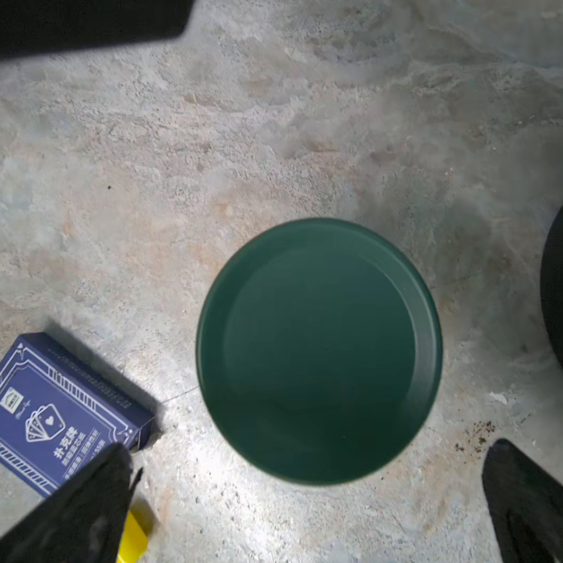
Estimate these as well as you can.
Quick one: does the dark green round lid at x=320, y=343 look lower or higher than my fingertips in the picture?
higher
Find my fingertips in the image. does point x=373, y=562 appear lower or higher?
lower
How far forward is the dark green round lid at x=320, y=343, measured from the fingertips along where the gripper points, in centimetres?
4.2
